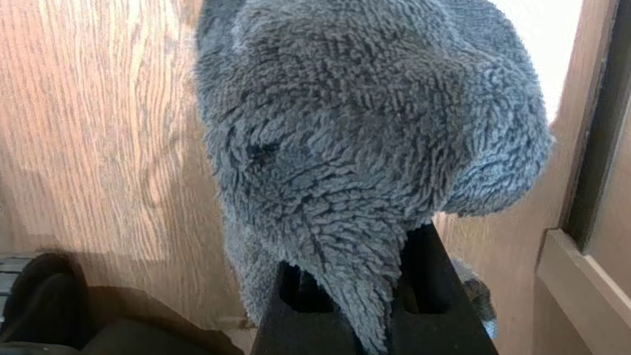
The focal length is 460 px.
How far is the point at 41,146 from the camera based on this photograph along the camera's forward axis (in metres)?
0.475

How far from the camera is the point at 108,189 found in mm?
490

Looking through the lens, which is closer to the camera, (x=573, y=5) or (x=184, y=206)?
(x=573, y=5)

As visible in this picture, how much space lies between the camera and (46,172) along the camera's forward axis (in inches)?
19.14

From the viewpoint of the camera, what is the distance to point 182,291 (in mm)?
537

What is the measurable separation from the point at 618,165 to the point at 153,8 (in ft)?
1.439

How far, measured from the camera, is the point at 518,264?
0.507 meters

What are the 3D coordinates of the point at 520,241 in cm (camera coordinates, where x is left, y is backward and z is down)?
(-22.1, -49.7, 6.9)

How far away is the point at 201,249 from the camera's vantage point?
0.514 meters

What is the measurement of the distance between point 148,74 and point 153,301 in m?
0.269

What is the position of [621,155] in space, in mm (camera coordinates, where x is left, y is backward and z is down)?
(-269, -405, -20)

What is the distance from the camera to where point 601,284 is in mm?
413

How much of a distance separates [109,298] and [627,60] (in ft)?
1.941

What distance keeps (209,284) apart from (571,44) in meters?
0.447

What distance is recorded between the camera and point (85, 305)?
0.544 m

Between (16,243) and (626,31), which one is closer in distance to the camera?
(626,31)

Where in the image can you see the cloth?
[356,98]
